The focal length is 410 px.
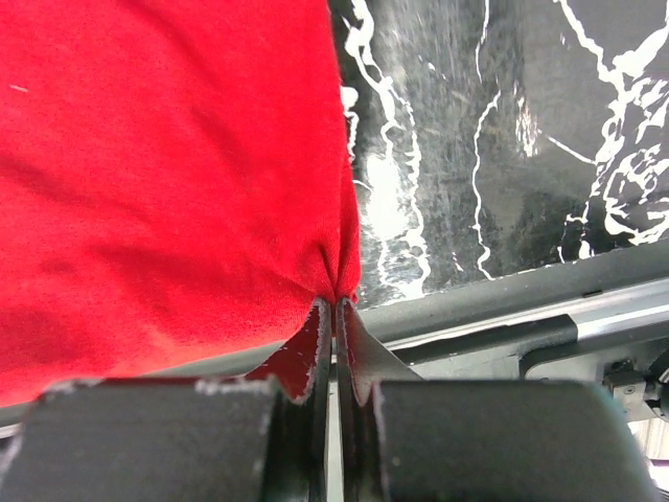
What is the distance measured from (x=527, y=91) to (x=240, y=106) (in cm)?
11.1

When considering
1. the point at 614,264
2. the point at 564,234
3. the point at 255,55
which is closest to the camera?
the point at 255,55

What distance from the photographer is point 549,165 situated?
174mm

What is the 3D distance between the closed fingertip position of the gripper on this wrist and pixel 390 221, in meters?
0.06

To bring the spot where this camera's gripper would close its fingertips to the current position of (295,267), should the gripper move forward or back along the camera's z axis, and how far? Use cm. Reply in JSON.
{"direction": "forward", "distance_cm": 2.7}

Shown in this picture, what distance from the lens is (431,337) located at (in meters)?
0.24

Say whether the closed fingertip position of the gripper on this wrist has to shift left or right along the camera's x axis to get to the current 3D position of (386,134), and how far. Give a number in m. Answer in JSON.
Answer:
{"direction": "right", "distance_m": 0.021}

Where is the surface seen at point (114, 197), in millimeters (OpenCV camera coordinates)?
(-93, -24, 169)

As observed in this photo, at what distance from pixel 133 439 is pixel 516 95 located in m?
0.17

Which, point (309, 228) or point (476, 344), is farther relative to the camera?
point (476, 344)

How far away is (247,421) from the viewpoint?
0.105 ft

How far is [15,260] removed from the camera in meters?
0.17

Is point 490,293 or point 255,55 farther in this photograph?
point 490,293

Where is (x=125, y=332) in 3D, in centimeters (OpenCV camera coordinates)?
(-9.7, 3.5, 18.5)

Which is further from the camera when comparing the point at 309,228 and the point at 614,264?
the point at 614,264

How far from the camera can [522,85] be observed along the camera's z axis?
0.515ft

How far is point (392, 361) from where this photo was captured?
89 millimetres

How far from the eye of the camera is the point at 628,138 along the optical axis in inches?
6.67

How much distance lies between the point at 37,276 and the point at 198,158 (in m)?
0.09

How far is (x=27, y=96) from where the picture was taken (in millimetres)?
149

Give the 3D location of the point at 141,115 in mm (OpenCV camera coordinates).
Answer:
(-75, -53, 154)

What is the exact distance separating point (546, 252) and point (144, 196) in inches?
7.24

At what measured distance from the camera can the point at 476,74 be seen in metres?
0.15

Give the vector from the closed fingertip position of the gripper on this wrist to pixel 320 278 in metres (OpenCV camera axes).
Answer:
(-0.006, -0.010, 0.020)

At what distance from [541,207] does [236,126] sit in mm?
137

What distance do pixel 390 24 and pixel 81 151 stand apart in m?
0.13

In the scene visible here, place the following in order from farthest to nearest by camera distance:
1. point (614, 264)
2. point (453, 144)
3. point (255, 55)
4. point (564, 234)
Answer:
1. point (614, 264)
2. point (564, 234)
3. point (453, 144)
4. point (255, 55)
